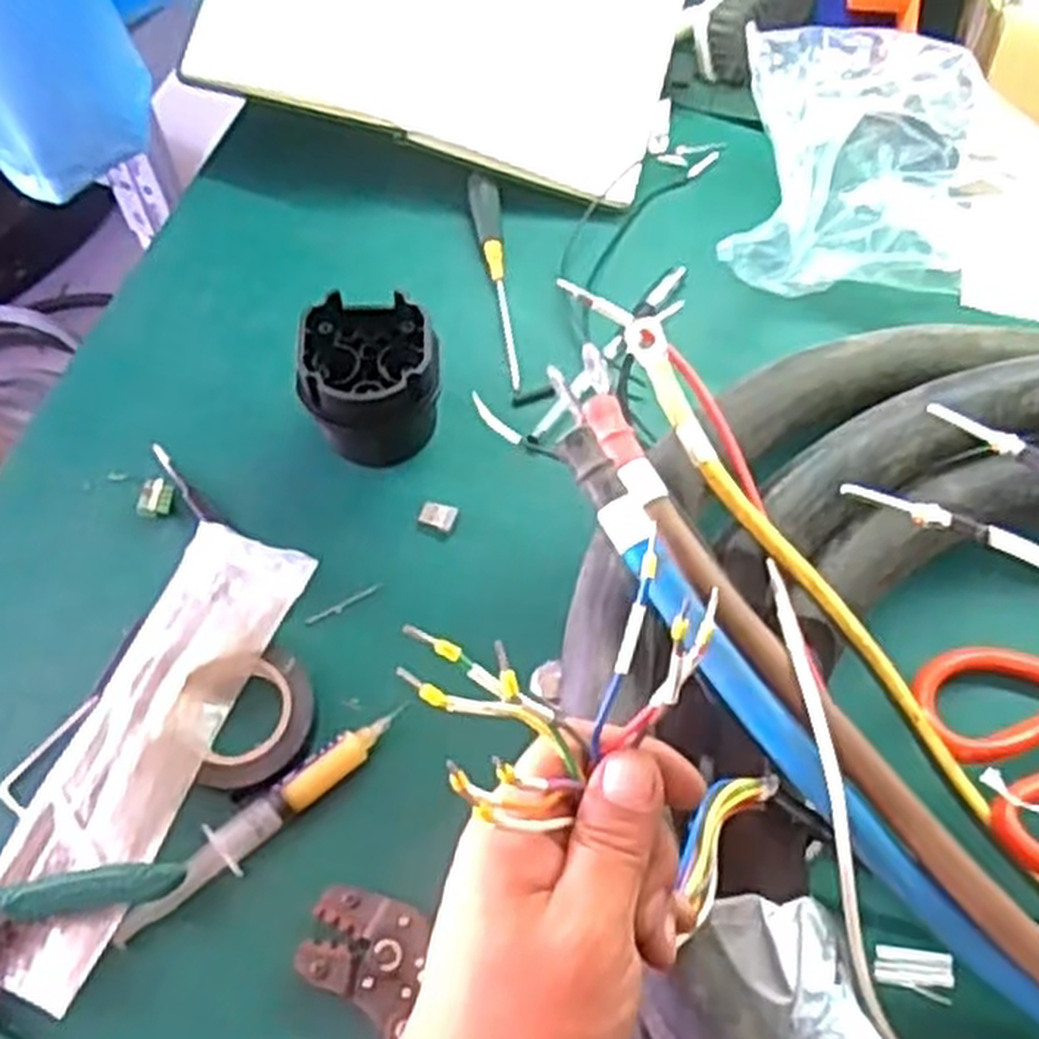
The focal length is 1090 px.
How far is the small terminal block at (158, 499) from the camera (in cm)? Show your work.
Edge pixels: (156, 476), (156, 517)
True size ≈ 2.2 cm
Apparent size = 517 - 476 = 41 px
Distance = focal length × true size / apparent size = 1090 × 2.2 / 41 = 58.5 cm
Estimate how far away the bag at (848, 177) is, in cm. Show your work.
Edge pixels: (822, 27), (822, 291)
True size ≈ 15.1 cm
Apparent size = 291 - 27 = 264 px
Distance = focal length × true size / apparent size = 1090 × 15.1 / 264 = 62.3 cm
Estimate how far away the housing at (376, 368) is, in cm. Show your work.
Edge pixels: (395, 291), (394, 465)
True size ≈ 9.1 cm
Apparent size = √((395 - 394)² + (465 - 291)²) = 174 px
Distance = focal length × true size / apparent size = 1090 × 9.1 / 174 = 57.0 cm
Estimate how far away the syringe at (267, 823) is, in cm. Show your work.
Edge pixels: (113, 944), (397, 711)
True size ≈ 16.7 cm
Apparent size = √((397 - 113)² + (944 - 711)²) = 367 px
Distance = focal length × true size / apparent size = 1090 × 16.7 / 367 = 49.6 cm
